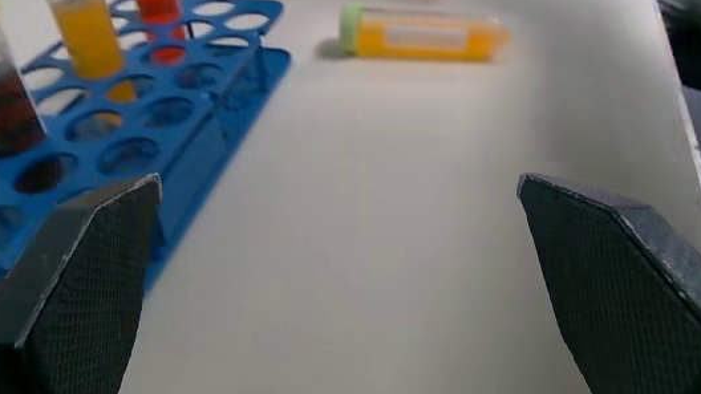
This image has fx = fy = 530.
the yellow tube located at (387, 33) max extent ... 10.8 cm
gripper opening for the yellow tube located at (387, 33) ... 3.2 cm
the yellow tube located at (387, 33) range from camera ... 35.8 cm
